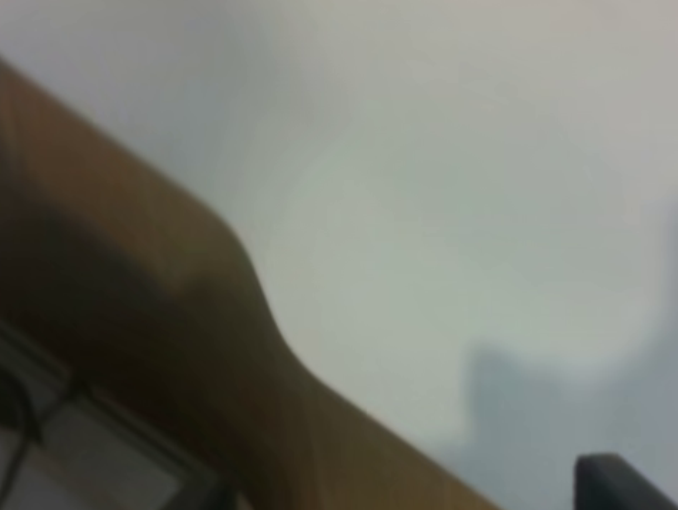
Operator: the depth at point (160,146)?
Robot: 31.1 cm.
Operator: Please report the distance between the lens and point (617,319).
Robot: 30.7 cm.
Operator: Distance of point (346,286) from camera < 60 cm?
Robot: Yes.
